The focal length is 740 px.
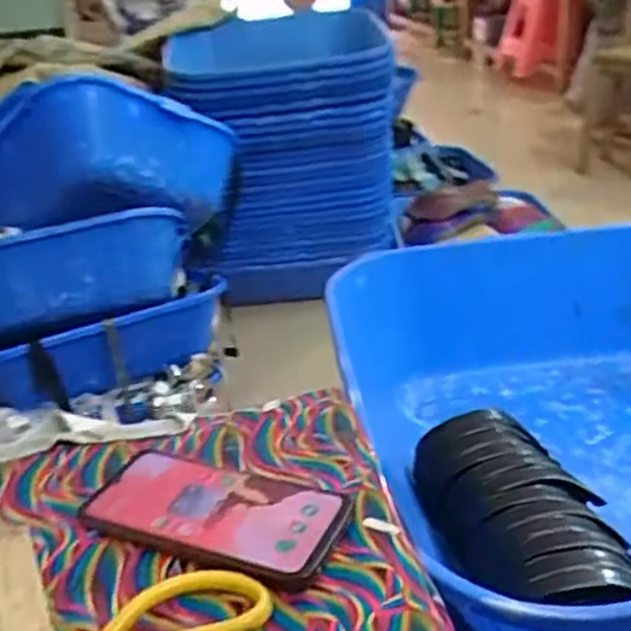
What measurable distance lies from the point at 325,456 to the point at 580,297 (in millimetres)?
626

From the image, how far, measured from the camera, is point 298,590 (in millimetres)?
396

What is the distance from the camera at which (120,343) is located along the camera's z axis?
5.186 ft

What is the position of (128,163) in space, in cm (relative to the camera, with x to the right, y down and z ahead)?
(-39.5, -31.9, 159.2)

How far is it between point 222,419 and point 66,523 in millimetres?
141

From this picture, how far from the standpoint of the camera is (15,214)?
2.014m

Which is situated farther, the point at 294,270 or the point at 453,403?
the point at 294,270

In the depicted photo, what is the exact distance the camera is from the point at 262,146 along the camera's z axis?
2.006m

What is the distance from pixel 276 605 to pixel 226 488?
0.323 ft

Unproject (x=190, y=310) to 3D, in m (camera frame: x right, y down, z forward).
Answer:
(-0.280, -0.009, 1.652)

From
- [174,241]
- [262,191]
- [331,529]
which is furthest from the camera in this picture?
[262,191]

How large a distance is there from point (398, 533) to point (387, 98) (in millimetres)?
2068

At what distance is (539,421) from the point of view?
88.9 cm

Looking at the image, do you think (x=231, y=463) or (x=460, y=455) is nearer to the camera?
(x=231, y=463)

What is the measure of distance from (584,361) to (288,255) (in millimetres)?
1369

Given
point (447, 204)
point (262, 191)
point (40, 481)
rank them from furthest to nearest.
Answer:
point (447, 204) → point (262, 191) → point (40, 481)

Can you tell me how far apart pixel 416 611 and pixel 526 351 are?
0.664 meters

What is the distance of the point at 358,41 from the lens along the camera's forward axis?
7.321 feet

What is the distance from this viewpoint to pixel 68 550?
0.442 metres

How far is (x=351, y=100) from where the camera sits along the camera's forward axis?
2.189 m

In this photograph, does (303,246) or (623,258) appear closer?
(623,258)

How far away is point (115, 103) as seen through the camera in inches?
63.77

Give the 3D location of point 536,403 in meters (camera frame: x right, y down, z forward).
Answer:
(0.291, 0.117, 0.965)
